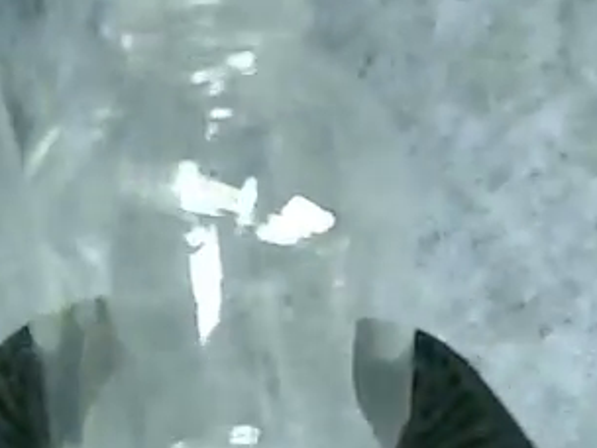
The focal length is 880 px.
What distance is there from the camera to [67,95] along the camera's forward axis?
0.416ft

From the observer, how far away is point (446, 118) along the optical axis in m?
0.132

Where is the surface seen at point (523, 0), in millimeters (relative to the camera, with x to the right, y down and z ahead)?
(32, -31, 124)

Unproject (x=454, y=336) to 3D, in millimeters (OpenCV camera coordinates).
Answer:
(26, 19, 149)

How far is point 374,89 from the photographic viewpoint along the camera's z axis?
128 mm

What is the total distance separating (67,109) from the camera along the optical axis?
0.417 ft

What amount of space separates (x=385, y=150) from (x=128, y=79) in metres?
0.039

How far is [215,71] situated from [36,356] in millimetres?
44

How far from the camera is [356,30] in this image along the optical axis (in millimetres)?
125

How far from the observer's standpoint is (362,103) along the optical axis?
127 millimetres

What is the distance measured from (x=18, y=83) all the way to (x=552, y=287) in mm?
89

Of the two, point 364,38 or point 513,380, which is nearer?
point 364,38

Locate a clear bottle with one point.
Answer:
(205, 73)

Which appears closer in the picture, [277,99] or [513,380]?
[277,99]

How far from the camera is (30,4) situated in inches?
4.90

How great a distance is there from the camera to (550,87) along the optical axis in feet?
0.426

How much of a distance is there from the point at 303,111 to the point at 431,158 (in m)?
0.023
